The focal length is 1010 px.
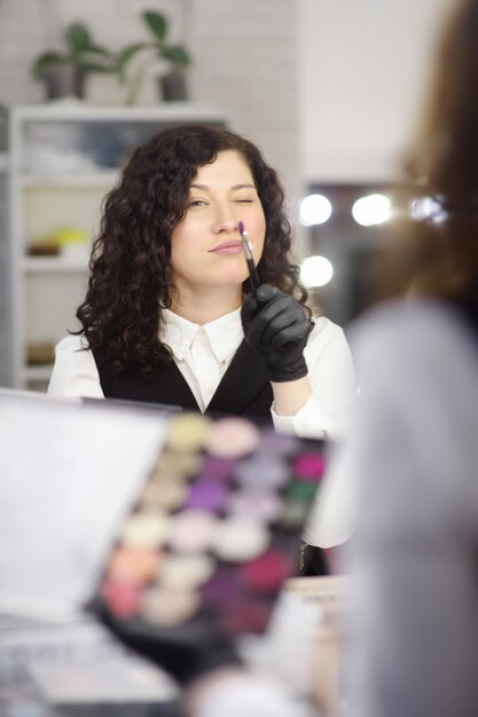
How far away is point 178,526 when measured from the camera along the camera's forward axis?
0.69 m

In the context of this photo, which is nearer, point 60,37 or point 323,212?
point 60,37

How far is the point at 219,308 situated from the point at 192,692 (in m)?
0.88

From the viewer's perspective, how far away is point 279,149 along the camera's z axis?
3881 mm

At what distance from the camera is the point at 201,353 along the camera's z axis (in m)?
1.44

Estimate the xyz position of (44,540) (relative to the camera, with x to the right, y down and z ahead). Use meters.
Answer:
(-0.14, 0.13, 0.73)

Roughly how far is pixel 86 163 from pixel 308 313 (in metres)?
2.13

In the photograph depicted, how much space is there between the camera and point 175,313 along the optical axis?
1485 millimetres

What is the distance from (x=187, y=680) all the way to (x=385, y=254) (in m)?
0.30

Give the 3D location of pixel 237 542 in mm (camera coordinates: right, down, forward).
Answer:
(-1, 123, 675)

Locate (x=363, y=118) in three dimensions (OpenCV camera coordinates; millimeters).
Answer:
(528, -1015, 4262)

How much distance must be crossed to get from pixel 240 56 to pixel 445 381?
354 centimetres

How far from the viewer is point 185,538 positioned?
0.68 metres

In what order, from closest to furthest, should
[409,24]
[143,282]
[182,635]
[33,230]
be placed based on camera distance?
[182,635] < [143,282] < [33,230] < [409,24]

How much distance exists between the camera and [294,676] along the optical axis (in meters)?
0.66

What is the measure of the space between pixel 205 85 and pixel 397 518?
3515 millimetres

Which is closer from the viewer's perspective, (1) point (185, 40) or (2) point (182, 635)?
(2) point (182, 635)

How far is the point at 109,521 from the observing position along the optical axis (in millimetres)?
708

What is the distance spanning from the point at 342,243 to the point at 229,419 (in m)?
4.24

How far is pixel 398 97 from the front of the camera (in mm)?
4270

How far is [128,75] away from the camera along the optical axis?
380cm

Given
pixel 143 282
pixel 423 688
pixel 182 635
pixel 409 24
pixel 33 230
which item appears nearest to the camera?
pixel 423 688

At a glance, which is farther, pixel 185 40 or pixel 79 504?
pixel 185 40
